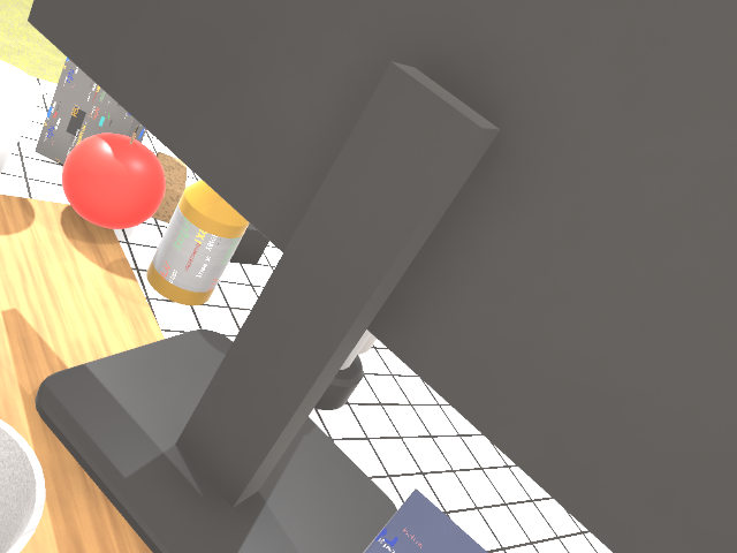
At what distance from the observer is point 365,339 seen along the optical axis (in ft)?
1.776

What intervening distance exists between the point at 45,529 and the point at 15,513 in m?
0.115

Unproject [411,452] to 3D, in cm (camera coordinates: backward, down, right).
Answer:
(-57.1, 14.6, 3.6)

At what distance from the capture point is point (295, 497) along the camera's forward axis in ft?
1.479

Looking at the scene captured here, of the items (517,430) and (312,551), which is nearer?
(517,430)

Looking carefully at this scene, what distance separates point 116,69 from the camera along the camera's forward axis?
446mm

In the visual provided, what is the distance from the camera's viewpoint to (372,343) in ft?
2.161

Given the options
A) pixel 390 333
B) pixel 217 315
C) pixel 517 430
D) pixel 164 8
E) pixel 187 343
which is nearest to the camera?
pixel 517 430

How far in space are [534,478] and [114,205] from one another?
1.301 ft

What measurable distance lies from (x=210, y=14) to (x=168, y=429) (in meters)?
0.257

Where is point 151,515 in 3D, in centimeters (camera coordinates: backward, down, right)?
(-38.5, 13.4, -12.1)

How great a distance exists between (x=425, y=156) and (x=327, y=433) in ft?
0.937

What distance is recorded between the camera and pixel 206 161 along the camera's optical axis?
420mm

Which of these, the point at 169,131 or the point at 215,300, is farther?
the point at 215,300

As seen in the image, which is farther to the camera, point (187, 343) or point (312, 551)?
point (187, 343)

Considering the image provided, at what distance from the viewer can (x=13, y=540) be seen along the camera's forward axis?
0.248 meters

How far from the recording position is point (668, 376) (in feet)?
1.006

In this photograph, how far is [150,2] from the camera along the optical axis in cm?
42.3

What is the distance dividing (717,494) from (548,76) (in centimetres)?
20.1

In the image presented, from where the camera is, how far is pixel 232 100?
1.325ft

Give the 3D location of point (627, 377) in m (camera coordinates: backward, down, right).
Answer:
(-0.316, 0.046, 0.119)

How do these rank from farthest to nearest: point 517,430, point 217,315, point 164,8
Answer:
point 217,315
point 164,8
point 517,430

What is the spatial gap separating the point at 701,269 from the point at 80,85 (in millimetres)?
537
